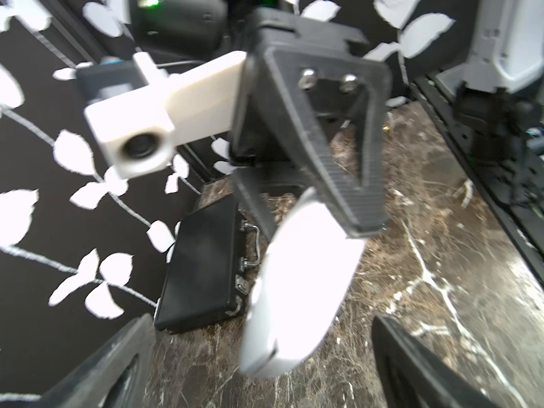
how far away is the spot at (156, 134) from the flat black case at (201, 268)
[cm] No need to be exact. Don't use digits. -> forty-six centimetres
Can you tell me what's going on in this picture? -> A robotic arm with a black gripper is holding a smooth white object above a brown marbled surface, with a black case and a dark leaf-patterned backdrop behind it.
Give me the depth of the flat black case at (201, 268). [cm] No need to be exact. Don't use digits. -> fifty-two centimetres
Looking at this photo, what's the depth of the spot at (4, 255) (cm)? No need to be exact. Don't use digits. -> thirty-nine centimetres
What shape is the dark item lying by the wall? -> Flat and rectangular
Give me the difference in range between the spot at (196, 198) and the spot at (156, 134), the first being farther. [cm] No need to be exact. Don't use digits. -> seventy-six centimetres
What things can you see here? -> Robot gripper, white object, black case, marbled surface, leaf-patterned backdrop
